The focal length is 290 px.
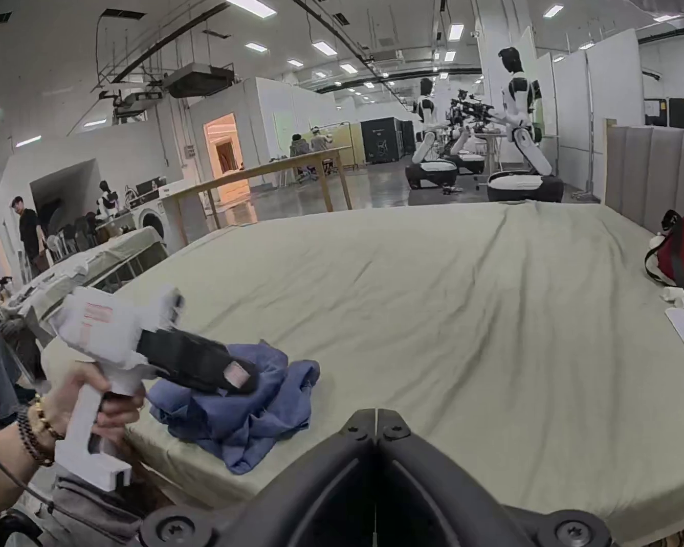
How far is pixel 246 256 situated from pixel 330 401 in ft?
2.39

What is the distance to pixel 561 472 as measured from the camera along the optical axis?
17.4 cm

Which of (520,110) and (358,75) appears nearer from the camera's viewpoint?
(520,110)

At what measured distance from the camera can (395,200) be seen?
351.0cm

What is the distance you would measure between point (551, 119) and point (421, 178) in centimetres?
216.1

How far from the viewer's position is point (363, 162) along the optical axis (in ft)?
26.08

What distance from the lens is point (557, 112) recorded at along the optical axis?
2.79m

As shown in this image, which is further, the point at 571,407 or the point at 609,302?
the point at 609,302

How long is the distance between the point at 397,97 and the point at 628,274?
27.128 feet

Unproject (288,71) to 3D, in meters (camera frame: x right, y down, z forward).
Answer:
(-1.768, -6.012, 7.313)

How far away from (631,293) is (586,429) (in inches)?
14.03

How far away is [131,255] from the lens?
71.82 inches

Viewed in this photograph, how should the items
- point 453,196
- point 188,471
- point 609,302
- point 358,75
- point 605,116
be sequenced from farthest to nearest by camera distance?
point 358,75 → point 453,196 → point 605,116 → point 609,302 → point 188,471

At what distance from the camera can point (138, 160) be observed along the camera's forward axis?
19.670ft

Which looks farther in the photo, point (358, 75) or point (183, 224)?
point (358, 75)

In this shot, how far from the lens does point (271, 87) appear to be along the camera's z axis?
6.57m

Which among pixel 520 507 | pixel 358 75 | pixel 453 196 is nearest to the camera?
pixel 520 507

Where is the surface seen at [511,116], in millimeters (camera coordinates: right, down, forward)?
(1344, -1325, 1885)

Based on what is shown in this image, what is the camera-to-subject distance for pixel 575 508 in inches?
5.36

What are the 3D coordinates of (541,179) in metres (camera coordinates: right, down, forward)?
(1.688, -0.847, 2.019)

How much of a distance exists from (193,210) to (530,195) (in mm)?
3299

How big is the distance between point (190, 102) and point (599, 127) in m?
8.99

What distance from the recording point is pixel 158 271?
3.604 feet
